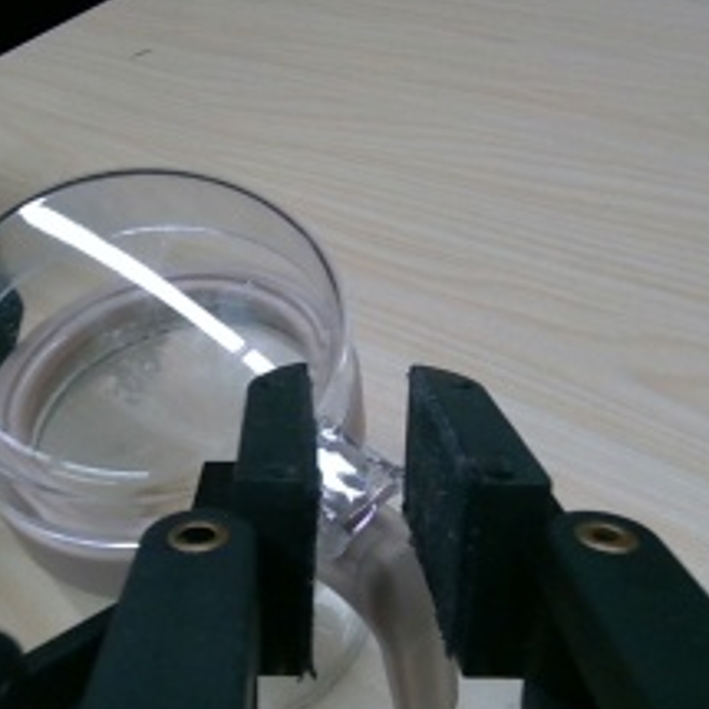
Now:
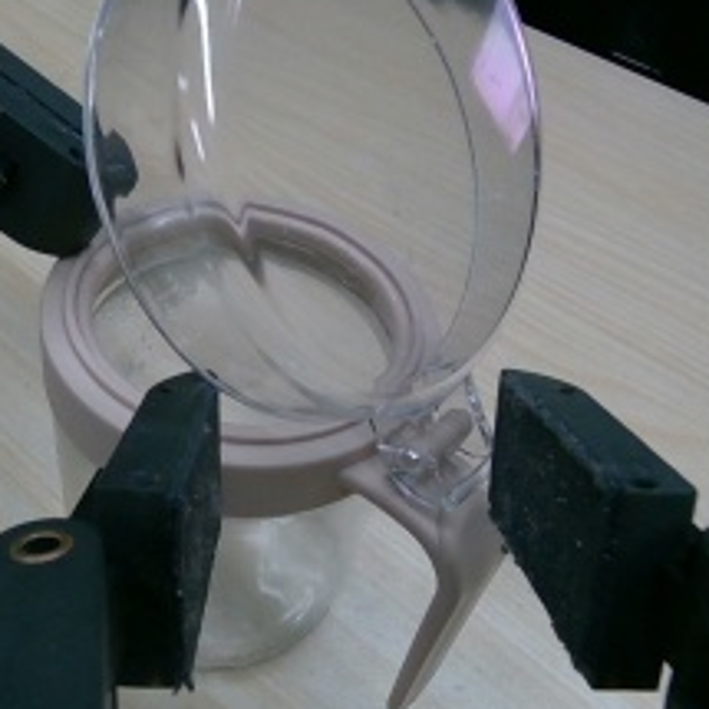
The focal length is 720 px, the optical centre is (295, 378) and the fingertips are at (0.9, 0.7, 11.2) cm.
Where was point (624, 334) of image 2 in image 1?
[662, 280]
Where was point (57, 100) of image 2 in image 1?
out of view
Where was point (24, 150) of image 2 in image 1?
out of view
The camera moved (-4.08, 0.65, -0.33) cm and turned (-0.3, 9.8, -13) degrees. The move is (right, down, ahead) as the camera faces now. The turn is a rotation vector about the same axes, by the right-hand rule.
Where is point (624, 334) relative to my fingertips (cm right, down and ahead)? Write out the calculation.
Match in image 1: (662, 280)
Lens distortion: small
With the camera's turn undone = (662, 280) rotated by (0.3, -9.8, 13) degrees = (531, 349)
Shift in x = 531 - 624 = -93 px
Pixels from centre = 531 - 295 = 236 px
Depth = (focal length * move right - pixels from centre * move ahead) / shift = (720 * (-4.08) - 236 * (-0.33)) / (-93) = (-2937.6 - (-77.88)) / (-93) = -2859.72 / (-93) = 30.7 cm
Right of the camera = (x - centre x) * depth / focal length = (624 - 295) * 30.7 / 720 = 14.0 cm
Down from the camera = (y - centre y) * depth / focal length = (334 - 378) * 30.7 / 720 = -1.9 cm
From the fingertips = (right, down, depth) - fingertips = (14.0, -1.9, 30.7) - (0.9, 0.7, 11.2) = (13.1, -2.6, 19.5) cm
Between the fingers? no
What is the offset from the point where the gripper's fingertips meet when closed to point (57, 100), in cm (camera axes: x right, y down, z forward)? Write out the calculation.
Match in image 1: out of view, so can't triangulate
Depth ~ 13.1 cm
Right of the camera = (x - centre x) * depth / focal length = (57 - 295) * 13.1 / 720 = -4.3 cm
Down from the camera = (y - centre y) * depth / focal length = (100 - 378) * 13.1 / 720 = -5.1 cm
From the fingertips = (right, down, depth) - fingertips = (-4.3, -5.1, 13.1) - (0.9, 0.7, 11.2) = (-5.2, -5.8, 1.9) cm
Between the fingers? no
